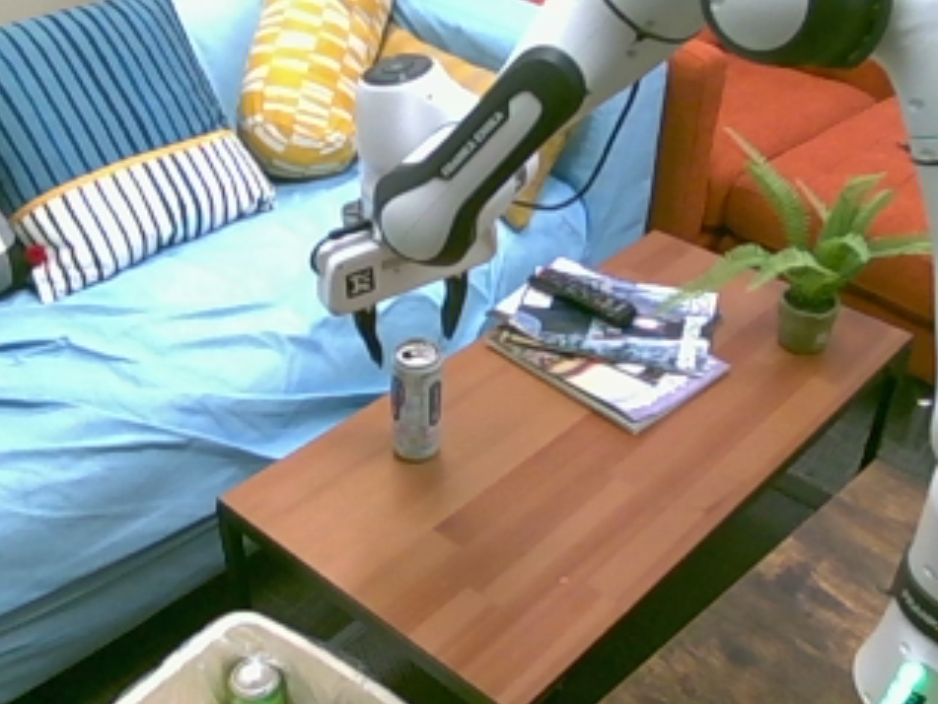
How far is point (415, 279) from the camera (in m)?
1.226
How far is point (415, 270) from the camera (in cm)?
121.9
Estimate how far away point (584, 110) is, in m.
0.911
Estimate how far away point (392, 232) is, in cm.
102.2
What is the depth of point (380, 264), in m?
1.193
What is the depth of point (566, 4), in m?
0.884
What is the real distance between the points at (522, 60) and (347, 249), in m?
0.331
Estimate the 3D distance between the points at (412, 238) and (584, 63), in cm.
21.8
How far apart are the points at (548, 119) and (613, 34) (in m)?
0.080
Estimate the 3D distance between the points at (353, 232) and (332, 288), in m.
0.061
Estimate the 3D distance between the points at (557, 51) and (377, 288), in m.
0.390
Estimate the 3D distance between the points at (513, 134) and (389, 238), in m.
0.164
